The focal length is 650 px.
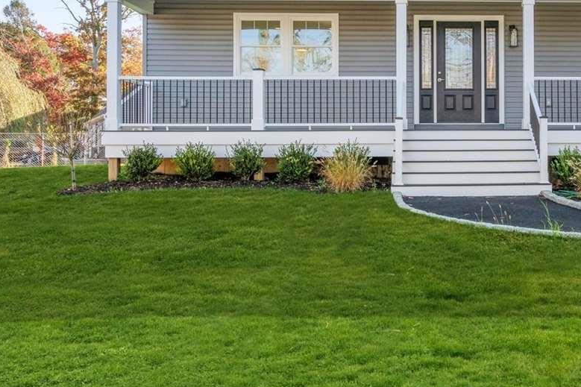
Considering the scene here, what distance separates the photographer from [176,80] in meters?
13.3

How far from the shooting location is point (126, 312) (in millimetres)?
6335

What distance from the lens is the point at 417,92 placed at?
13.8 meters

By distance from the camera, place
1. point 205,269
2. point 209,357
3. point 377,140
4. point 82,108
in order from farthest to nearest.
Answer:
point 82,108 → point 377,140 → point 205,269 → point 209,357

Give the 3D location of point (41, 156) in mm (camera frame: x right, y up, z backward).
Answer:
(-8104, 1380, -25093)

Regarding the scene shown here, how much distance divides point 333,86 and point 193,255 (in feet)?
20.3

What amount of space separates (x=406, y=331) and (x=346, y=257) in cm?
226

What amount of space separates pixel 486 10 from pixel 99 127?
1622cm

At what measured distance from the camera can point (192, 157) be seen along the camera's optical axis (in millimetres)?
12167

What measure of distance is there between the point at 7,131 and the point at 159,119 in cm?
1988

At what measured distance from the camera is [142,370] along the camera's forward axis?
494 cm

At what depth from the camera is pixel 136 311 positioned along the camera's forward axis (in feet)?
20.8

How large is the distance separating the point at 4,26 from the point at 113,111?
1273 inches

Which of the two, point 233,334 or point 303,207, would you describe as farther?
point 303,207

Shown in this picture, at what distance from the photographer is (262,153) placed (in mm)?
12336

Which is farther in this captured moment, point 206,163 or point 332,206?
point 206,163

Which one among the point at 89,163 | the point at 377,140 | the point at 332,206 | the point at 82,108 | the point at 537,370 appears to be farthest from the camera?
the point at 82,108

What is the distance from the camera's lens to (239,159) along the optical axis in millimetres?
12081

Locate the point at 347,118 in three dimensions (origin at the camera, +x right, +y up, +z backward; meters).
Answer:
(1.14, 1.48, -12.85)

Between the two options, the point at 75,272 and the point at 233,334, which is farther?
the point at 75,272

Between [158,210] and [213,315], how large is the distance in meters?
4.21

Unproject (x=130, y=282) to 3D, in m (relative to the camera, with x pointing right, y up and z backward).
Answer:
(-1.49, -0.85, -7.19)

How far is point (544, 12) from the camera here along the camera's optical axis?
13168 mm
